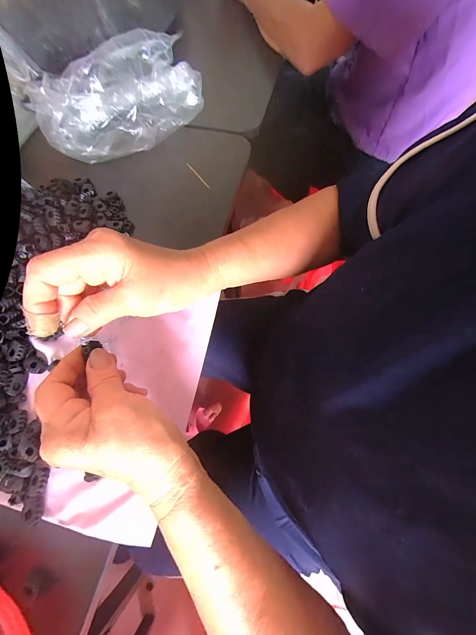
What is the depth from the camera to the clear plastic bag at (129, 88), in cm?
35.8
